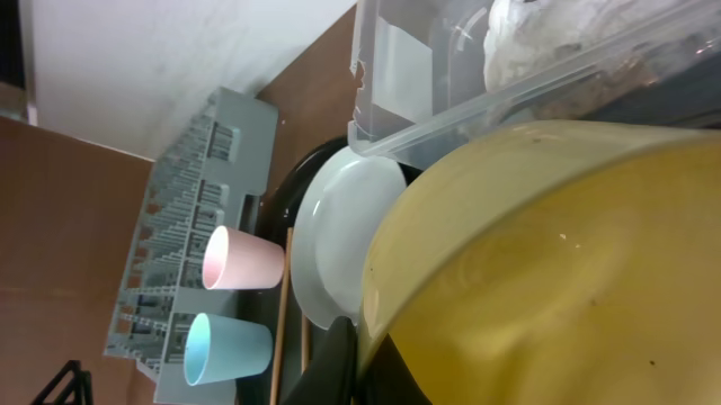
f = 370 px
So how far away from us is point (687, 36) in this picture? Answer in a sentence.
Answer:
The picture puts point (687, 36) at a depth of 0.173 m.
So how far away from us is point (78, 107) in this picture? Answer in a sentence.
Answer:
The picture puts point (78, 107) at a depth of 0.859 m.
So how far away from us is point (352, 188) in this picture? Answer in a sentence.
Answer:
The picture puts point (352, 188) at a depth of 0.398 m.
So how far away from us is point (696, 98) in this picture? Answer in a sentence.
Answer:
The picture puts point (696, 98) at a depth of 0.186 m.
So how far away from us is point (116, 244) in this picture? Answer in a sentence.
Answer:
The picture puts point (116, 244) at a depth of 1.023 m.
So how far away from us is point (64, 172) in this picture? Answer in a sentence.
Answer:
The picture puts point (64, 172) at a depth of 0.985 m.
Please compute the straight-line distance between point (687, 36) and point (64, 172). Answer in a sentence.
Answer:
Taking depth into account, point (687, 36) and point (64, 172) are 1.253 m apart.
